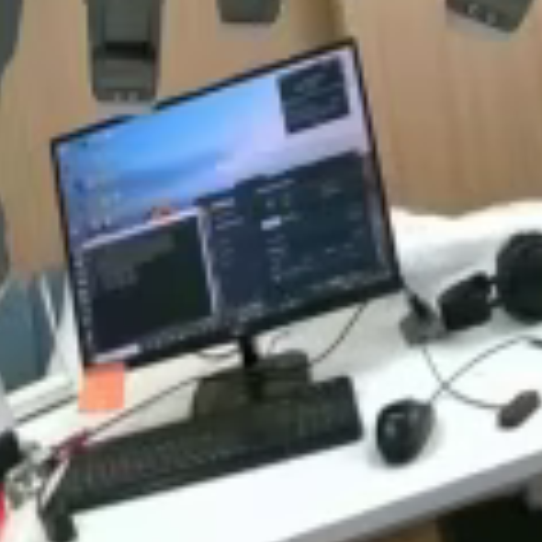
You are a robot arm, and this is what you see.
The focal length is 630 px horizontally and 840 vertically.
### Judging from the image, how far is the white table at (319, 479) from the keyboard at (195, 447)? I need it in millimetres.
202 millimetres

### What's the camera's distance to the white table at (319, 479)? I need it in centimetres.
77 centimetres

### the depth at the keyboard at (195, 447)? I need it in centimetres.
89 centimetres

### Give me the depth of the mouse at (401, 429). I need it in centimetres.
76 centimetres

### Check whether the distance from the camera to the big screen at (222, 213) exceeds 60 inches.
no

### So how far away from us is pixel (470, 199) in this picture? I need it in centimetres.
262 centimetres

